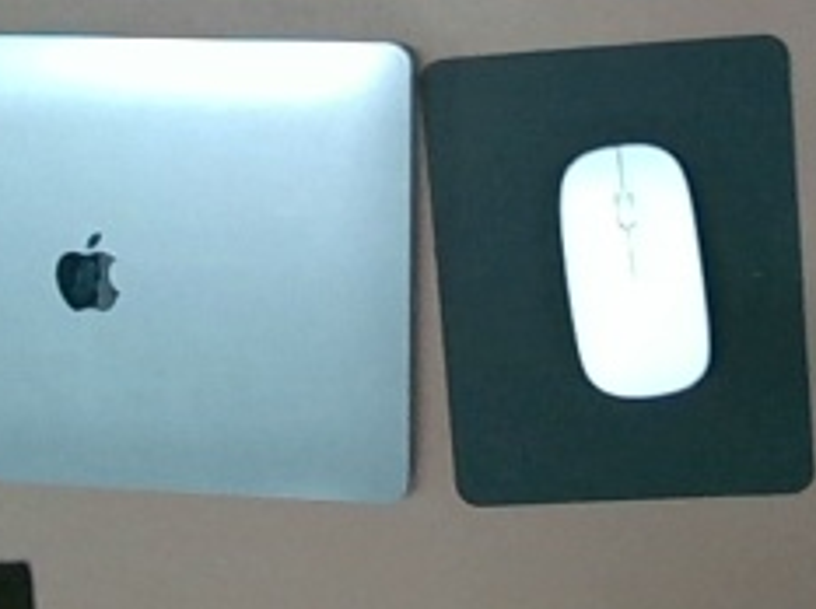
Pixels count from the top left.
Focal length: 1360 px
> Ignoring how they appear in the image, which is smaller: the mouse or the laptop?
mouse
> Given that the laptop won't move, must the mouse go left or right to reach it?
left
